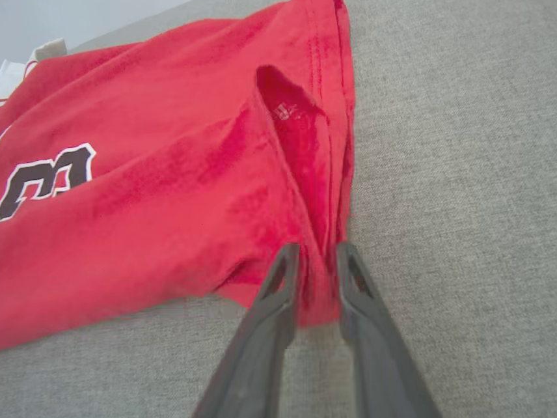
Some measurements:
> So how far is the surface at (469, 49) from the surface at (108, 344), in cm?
22.9 cm.
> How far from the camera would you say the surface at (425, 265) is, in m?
0.111 m.
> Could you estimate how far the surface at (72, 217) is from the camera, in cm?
17.5 cm.
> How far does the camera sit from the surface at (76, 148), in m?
0.209 m.
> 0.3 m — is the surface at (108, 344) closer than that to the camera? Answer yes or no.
Yes.
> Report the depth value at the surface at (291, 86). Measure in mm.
158 mm.
